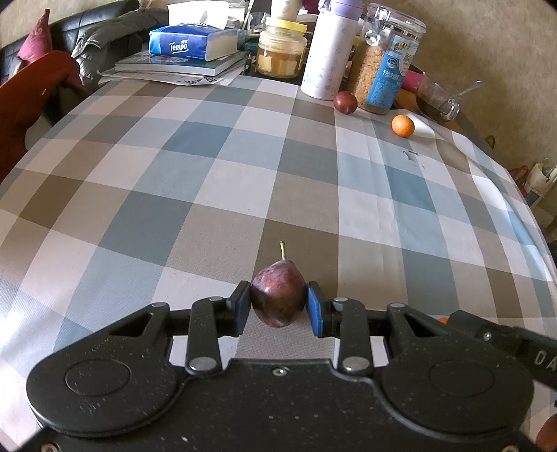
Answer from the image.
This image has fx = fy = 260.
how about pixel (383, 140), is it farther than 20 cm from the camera Yes
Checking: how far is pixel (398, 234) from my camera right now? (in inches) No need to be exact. 9 in
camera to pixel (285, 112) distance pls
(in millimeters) 331 mm
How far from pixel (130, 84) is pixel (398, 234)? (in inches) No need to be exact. 18 in
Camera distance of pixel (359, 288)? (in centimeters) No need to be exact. 19 cm
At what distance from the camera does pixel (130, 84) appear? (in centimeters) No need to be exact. 34 cm
